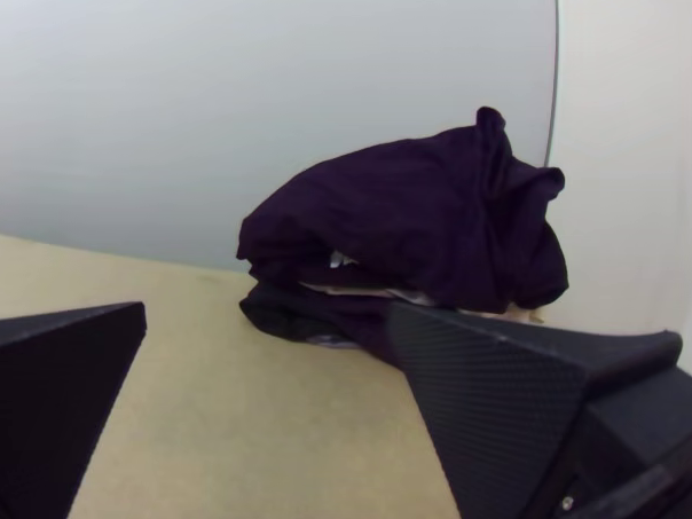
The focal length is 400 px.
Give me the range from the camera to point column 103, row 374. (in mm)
74 millimetres
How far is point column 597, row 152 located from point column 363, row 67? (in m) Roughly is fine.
0.50 metres
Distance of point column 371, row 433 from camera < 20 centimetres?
Nope
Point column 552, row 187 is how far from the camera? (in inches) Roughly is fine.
12 inches
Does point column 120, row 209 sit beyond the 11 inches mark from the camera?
Yep
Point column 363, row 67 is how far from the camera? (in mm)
603 millimetres
